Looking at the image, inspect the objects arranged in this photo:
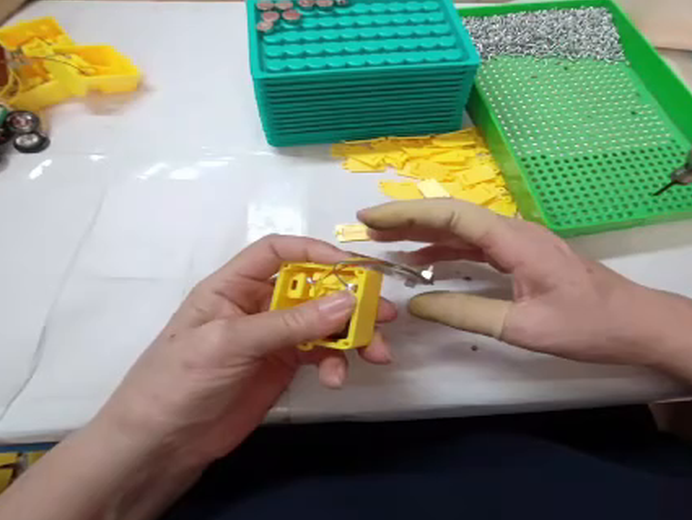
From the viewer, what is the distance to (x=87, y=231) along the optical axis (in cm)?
32.5

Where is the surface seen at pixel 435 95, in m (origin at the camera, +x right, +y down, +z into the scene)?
(0.057, -0.138, 0.302)

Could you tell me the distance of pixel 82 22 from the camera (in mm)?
396

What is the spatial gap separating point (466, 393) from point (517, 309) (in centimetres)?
9.2

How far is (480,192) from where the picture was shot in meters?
0.318

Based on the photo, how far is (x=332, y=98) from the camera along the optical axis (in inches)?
11.75

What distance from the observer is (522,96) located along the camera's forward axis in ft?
1.121

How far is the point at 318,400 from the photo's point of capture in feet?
0.939

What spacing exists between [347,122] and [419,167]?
0.061 meters

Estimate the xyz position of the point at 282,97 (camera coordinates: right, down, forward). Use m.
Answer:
(-0.038, -0.128, 0.294)

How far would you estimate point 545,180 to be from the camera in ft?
1.035

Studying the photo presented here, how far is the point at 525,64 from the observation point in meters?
0.351

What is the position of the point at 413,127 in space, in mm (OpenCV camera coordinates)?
(46, -119, 331)

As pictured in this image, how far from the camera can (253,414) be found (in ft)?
0.786

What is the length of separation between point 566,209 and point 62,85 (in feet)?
1.145
